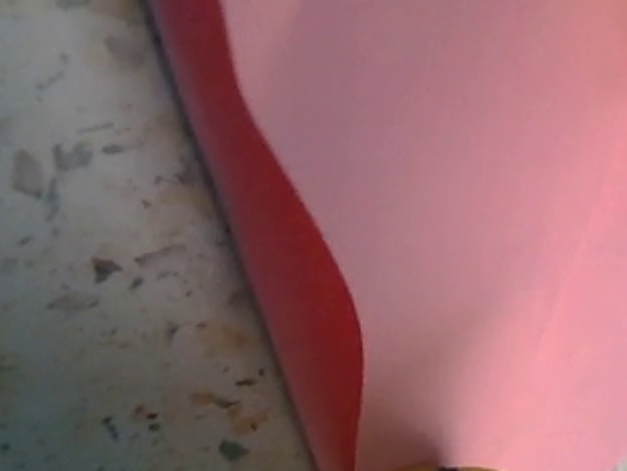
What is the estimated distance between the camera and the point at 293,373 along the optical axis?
7.9 centimetres

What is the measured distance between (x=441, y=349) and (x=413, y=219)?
0.63 inches

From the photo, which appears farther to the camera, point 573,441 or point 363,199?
point 573,441

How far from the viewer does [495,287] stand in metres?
0.089

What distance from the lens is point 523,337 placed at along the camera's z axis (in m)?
0.094

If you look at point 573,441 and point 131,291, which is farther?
point 573,441

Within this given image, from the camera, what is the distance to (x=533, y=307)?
0.093m

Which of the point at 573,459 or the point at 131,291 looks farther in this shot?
the point at 573,459

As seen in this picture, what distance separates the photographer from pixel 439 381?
0.088m

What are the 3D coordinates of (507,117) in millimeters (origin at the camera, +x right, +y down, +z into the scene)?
(22, -13, 84)

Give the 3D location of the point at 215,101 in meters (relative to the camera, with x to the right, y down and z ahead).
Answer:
(-0.008, -0.011, 0.069)

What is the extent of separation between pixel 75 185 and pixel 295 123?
0.063 feet

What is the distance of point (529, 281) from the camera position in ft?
0.302

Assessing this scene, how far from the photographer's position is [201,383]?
76mm

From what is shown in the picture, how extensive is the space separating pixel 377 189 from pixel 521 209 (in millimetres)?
21

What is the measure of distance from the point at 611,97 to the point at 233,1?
5.1cm

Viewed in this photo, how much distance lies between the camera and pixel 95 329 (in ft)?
0.230

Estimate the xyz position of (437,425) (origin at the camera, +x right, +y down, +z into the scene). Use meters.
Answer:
(0.014, 0.022, 0.089)

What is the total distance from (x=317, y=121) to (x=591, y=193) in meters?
0.041

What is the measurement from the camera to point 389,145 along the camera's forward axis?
7.8 centimetres

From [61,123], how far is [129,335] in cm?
1.9
